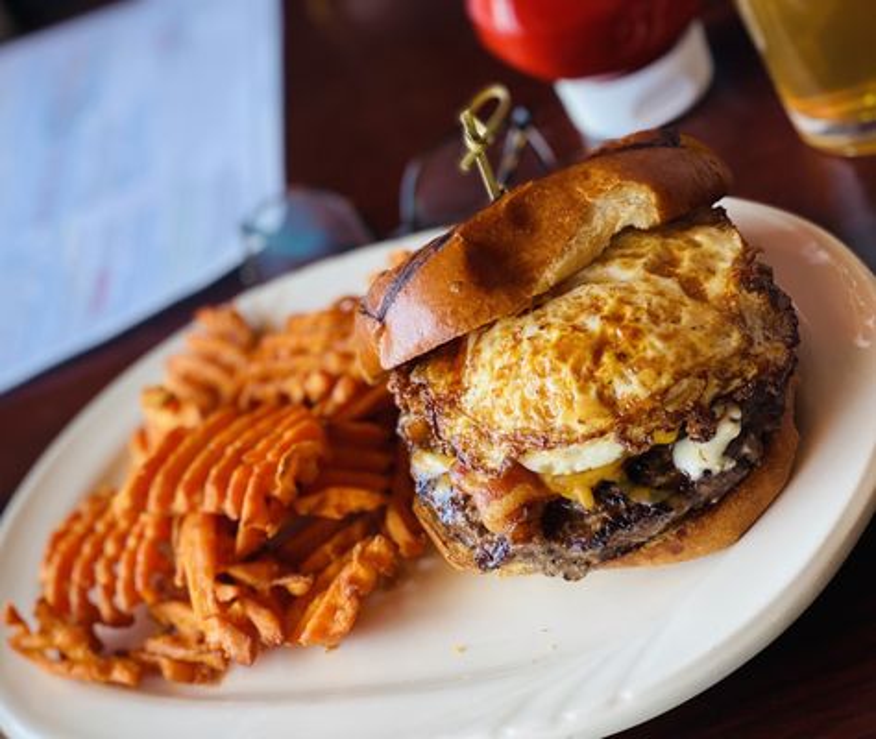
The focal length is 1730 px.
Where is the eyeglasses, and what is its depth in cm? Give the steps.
Position in the image: (418, 202)
Edges: (244, 254), (547, 146)
Apparent size = sqrt((547 - 244)**2 + (254 - 146)**2) = 322 px
Actual size ~ 13.6 cm
Depth = focal length * actual size / apparent size = 1730 * 13.6 / 322 = 73.1 cm
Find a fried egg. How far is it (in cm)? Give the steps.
Position in the image: (610, 355)
Edges: (437, 433), (769, 281)
Apparent size = sqrt((769 - 437)**2 + (433 - 281)**2) = 365 px
Actual size ~ 9.4 cm
Depth = focal length * actual size / apparent size = 1730 * 9.4 / 365 = 44.6 cm
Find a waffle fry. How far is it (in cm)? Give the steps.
Position in the image: (346, 593)
Edges: (304, 645), (389, 540)
Apparent size = sqrt((389 - 304)**2 + (645 - 540)**2) = 135 px
Actual size ~ 3.9 cm
Depth = focal length * actual size / apparent size = 1730 * 3.9 / 135 = 50.0 cm
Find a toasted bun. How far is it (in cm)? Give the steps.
Position in the image: (688, 527)
Edges: (451, 564), (784, 486)
Apparent size = sqrt((784 - 451)**2 + (564 - 486)**2) = 342 px
Actual size ~ 9.0 cm
Depth = focal length * actual size / apparent size = 1730 * 9.0 / 342 = 45.5 cm
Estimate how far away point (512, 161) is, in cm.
68.7
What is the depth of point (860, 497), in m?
0.434
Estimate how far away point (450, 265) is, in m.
0.462
